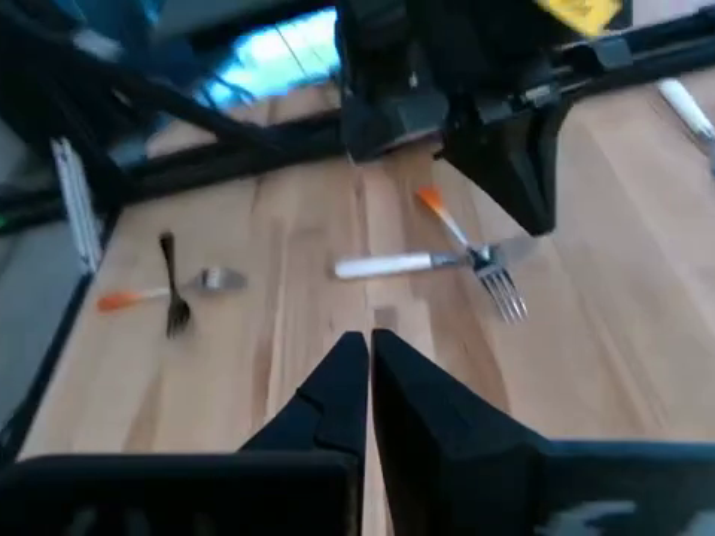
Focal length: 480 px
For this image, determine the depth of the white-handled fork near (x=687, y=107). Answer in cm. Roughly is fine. 46 cm
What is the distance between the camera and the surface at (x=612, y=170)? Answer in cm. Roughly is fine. 44 cm
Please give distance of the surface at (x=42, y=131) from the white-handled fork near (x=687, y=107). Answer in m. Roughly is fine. 0.66 m
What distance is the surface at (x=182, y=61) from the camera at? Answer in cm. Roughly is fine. 82 cm
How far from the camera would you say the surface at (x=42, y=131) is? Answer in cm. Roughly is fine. 52 cm
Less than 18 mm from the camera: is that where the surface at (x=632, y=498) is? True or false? false
